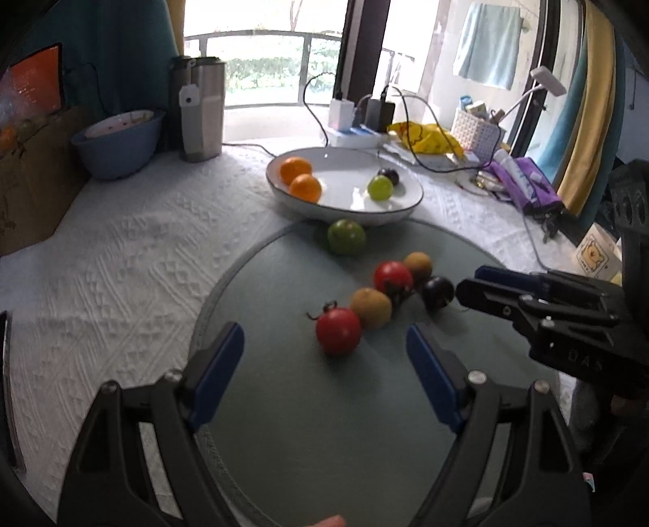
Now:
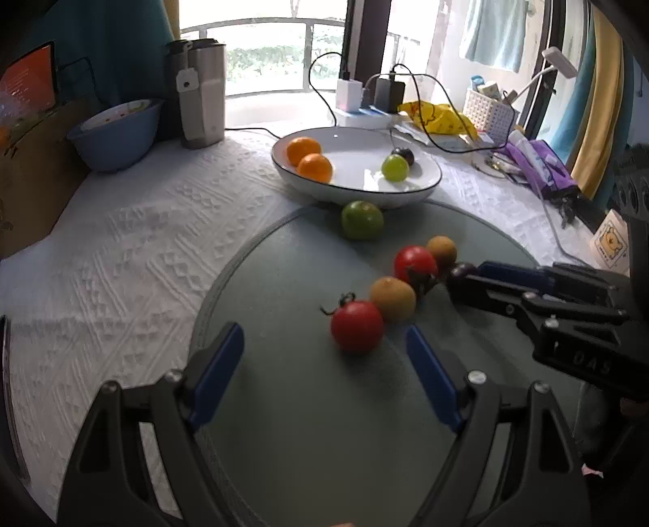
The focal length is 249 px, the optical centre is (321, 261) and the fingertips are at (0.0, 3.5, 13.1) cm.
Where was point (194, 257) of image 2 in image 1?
[194, 266]
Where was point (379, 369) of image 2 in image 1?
[359, 370]
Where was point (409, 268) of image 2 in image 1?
[386, 280]
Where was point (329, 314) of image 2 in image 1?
[313, 319]
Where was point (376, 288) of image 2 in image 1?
[356, 298]
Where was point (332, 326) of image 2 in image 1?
[316, 330]
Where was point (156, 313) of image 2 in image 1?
[158, 315]
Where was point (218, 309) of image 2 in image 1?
[216, 314]
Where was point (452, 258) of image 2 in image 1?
[428, 272]
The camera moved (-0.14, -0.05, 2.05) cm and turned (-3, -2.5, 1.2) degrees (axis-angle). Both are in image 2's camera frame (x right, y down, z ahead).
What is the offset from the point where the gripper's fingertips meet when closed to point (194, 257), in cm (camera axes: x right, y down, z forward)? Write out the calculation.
Same point in image 1: (194, 266)
Lens distortion: too large to triangulate
Estimated depth ≈ 16.9 cm
Right of the camera ≈ -9.5 cm
Down from the camera ≈ -0.3 cm
From the fingertips = (right, down, depth) - fingertips = (-9.5, -0.3, 16.9) - (0.0, 3.5, 13.1) = (-9.5, -3.8, 3.8) cm
Would closing now pinch that exact spot? no
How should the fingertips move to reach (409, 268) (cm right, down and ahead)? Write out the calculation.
Same point in image 1: (386, 280)
Lens distortion: too large to triangulate
Estimated depth ≈ 14.2 cm
Right of the camera ≈ 5.2 cm
Down from the camera ≈ 0.4 cm
From the fingertips = (right, down, depth) - fingertips = (5.2, 0.4, 14.2) - (0.0, 3.5, 13.1) = (5.2, -3.1, 1.1) cm
Would closing now pinch that exact spot? no
